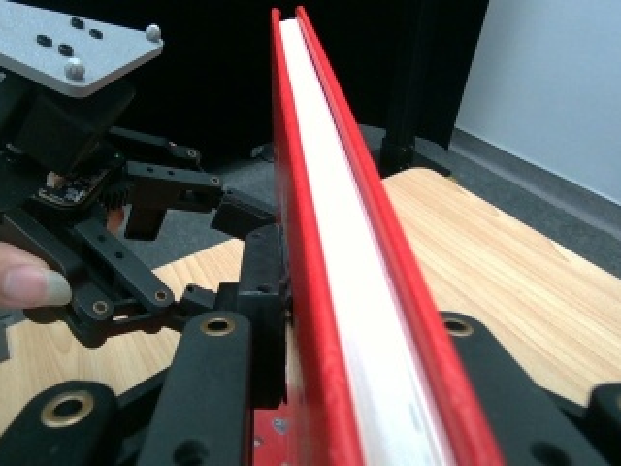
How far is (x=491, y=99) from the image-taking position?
1617mm

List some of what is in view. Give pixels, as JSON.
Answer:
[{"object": "book", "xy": [332, 292]}]

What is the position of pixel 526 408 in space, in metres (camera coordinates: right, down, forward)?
(0.027, 0.022, 0.055)

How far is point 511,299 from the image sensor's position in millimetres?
399

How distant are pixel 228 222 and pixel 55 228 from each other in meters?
0.085

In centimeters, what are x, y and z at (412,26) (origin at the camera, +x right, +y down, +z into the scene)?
(31.7, -65.0, 134.8)

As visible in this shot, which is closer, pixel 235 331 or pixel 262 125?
pixel 235 331

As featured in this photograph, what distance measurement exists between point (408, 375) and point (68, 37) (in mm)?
149

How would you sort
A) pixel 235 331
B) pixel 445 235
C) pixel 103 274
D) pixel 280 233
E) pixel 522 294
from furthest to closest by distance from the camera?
pixel 445 235
pixel 522 294
pixel 103 274
pixel 280 233
pixel 235 331

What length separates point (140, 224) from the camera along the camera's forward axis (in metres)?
0.215

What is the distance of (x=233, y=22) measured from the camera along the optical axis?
1247mm

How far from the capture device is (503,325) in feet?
1.239

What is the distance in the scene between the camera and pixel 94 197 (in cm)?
16.8

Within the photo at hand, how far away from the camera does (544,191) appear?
157.0 cm

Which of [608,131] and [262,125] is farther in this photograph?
[262,125]

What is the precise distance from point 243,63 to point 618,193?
1.250 m

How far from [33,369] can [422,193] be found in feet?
1.469

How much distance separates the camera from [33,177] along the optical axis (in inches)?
6.02
